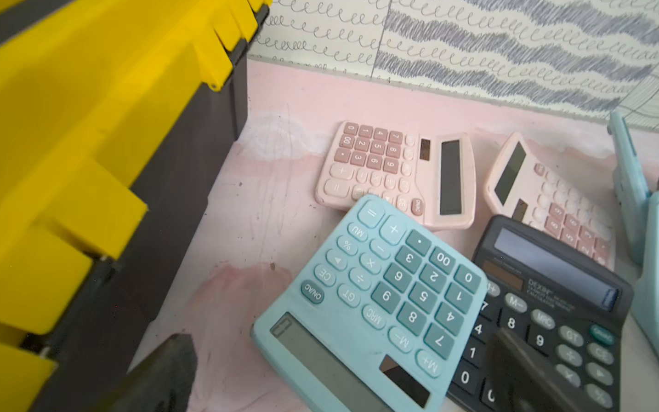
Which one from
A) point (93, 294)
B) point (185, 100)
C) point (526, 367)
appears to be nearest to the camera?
point (526, 367)

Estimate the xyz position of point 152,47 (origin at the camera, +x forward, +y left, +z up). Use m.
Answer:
(0.137, 0.079, 0.067)

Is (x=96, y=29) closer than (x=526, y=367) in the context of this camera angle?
No

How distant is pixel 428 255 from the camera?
0.811ft

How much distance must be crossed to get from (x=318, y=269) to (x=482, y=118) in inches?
13.02

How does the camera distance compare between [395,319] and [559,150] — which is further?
[559,150]

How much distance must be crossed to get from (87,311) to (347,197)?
0.687 feet

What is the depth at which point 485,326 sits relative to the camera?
9.43 inches

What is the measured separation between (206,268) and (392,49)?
367mm

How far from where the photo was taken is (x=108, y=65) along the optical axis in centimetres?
11.8

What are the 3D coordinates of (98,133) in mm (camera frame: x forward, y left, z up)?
(112, 82, 25)

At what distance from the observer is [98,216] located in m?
0.111

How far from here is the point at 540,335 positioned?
23.8 cm

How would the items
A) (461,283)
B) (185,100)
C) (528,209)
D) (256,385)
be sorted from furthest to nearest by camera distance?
(528,209)
(461,283)
(256,385)
(185,100)

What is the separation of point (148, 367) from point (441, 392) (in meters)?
0.180

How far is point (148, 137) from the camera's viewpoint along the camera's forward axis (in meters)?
0.136

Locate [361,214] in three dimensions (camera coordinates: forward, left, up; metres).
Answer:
(0.258, -0.027, -0.006)

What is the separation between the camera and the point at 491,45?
41.6 cm

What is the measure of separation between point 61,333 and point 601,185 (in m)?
0.508

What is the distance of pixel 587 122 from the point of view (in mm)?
457

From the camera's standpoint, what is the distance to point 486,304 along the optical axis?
24.7 centimetres

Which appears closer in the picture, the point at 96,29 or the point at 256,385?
the point at 96,29

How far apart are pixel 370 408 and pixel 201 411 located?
10.3cm
